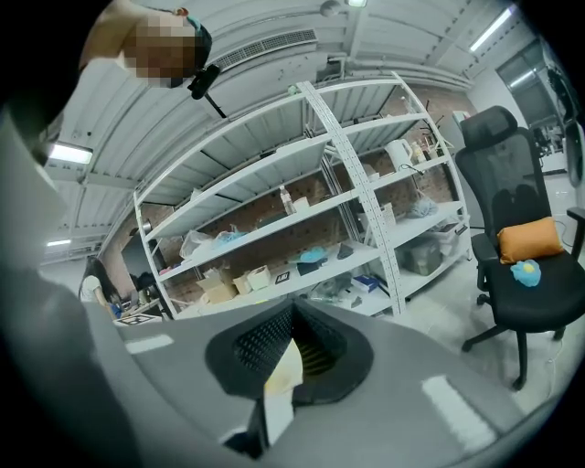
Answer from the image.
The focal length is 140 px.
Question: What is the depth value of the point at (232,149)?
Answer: About 111.1 cm.

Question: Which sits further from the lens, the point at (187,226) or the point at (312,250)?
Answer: The point at (187,226).

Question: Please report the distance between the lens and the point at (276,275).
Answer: About 113.6 cm.

